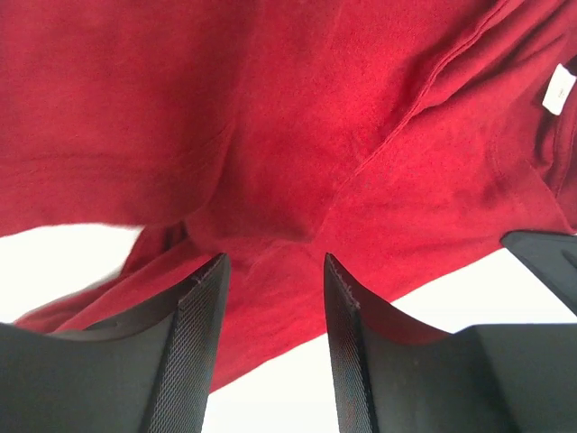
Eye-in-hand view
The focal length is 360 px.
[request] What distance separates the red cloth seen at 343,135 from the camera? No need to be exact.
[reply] I'd say 0.17 meters.
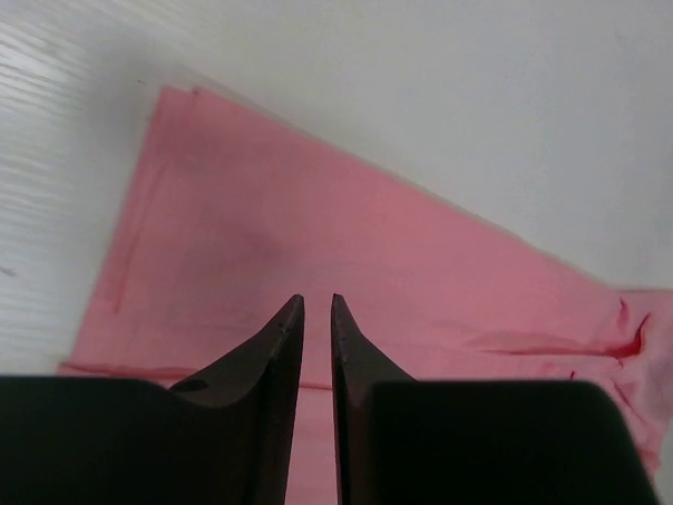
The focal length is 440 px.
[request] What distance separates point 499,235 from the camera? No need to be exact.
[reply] I'd say 0.29 meters.
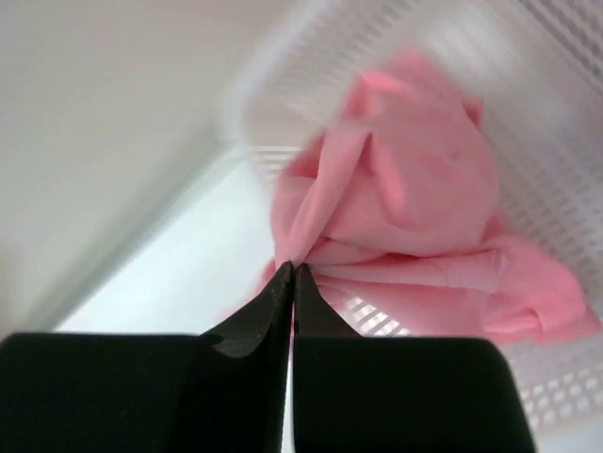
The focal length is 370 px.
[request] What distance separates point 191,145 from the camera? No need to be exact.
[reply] I'd say 0.44 meters.
